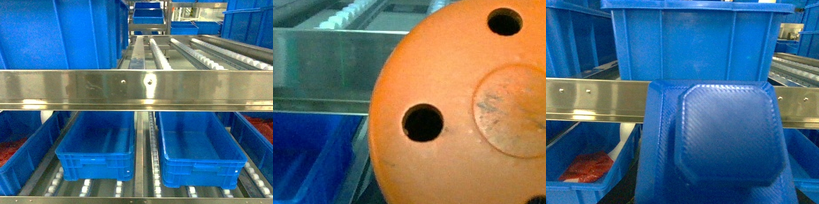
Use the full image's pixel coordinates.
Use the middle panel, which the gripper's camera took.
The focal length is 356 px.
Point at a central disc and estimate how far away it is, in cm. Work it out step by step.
Position in the image: (525, 139)
Edge pixels: (521, 65), (521, 157)
Span in pixels = 157 - 65 = 92 px
Actual span ≈ 2.0 cm
Depth = focal length · actual span / span in pixels = 356 · 2.0 / 92 = 7.7 cm
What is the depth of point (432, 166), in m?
0.072
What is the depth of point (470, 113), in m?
0.075
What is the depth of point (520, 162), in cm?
7.1
